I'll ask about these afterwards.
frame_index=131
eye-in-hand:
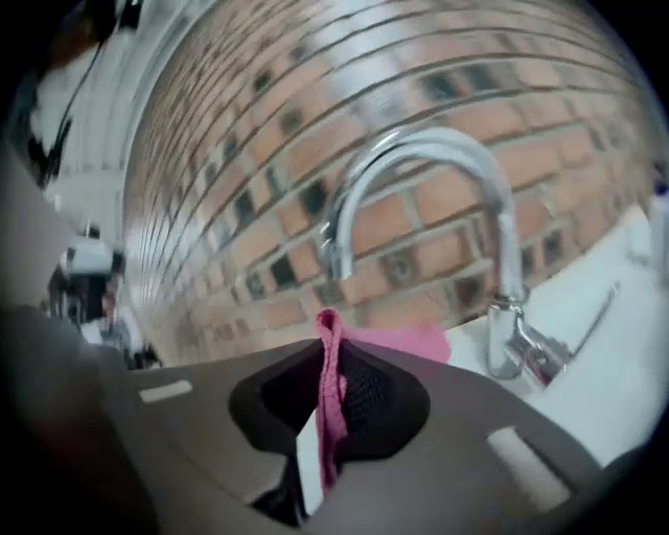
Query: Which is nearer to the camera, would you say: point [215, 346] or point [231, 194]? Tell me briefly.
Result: Point [231, 194] is closer to the camera.
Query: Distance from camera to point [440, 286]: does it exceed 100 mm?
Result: Yes
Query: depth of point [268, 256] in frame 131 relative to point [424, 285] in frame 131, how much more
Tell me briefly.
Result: Approximately 61 mm.
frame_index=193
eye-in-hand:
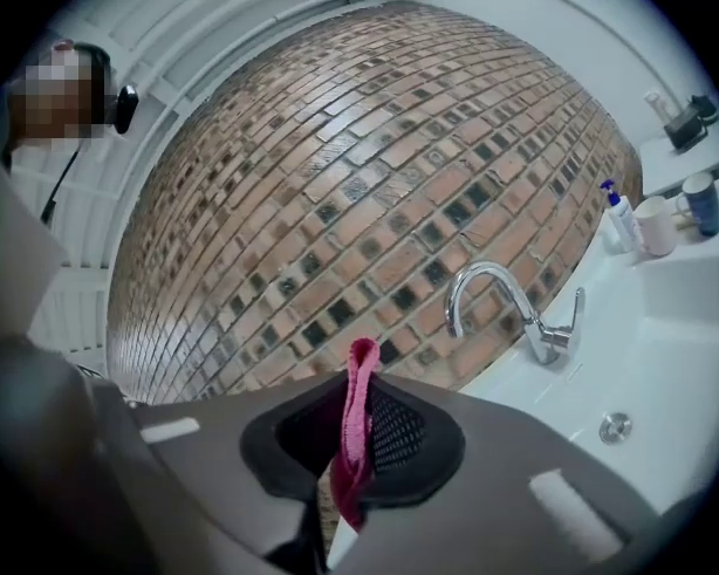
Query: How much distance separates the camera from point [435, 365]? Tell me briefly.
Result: The camera is 325 mm from point [435, 365].
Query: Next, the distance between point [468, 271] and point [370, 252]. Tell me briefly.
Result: Approximately 180 mm.
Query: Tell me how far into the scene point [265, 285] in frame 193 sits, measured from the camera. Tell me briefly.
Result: The camera is 379 mm from point [265, 285] in frame 193.
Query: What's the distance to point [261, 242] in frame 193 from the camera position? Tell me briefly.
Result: Maybe 379 mm.
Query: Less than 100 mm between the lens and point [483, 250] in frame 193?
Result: No
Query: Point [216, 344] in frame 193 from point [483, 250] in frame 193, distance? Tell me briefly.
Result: I'd say 707 mm.
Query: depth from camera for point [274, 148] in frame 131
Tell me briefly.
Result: The depth is 188 mm.
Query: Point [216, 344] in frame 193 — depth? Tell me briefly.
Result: About 413 mm.
